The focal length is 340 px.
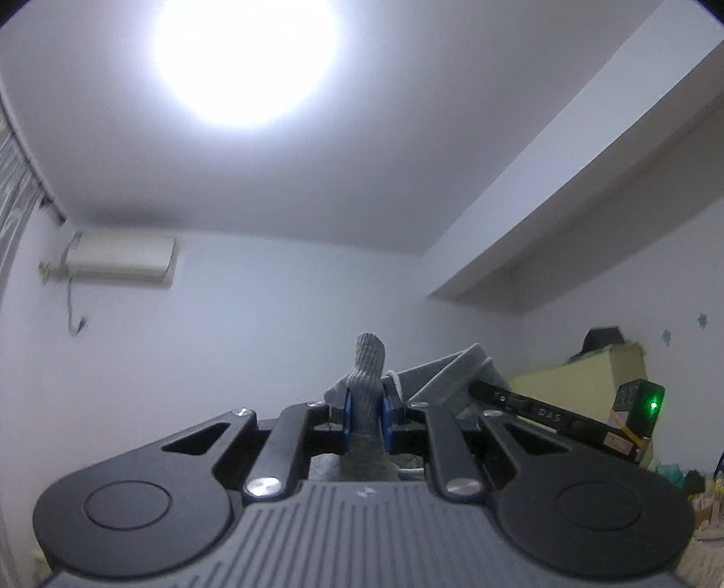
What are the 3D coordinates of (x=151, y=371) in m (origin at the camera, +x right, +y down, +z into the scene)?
(-1.070, 0.325, 1.448)

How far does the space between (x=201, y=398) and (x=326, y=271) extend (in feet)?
3.274

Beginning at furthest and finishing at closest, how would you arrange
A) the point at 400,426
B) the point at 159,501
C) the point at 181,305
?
the point at 181,305 → the point at 400,426 → the point at 159,501

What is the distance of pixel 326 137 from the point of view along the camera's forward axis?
1.248m

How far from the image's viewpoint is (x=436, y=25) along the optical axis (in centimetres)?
77.5

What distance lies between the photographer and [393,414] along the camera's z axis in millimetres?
103

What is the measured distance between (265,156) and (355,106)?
1.486 ft

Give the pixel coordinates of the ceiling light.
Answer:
(247, 59)

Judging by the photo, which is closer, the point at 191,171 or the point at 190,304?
the point at 191,171

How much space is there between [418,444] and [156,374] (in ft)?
5.724

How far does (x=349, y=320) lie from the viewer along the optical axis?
1.877 meters

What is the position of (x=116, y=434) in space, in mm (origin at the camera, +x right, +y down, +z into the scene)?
(-1241, 642, 1274)

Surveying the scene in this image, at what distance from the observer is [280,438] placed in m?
0.078

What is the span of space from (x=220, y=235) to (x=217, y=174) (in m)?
0.507

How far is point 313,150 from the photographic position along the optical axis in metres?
1.307

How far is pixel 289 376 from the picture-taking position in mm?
1664

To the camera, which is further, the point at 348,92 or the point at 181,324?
the point at 181,324

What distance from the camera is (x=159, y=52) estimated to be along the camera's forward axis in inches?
28.94
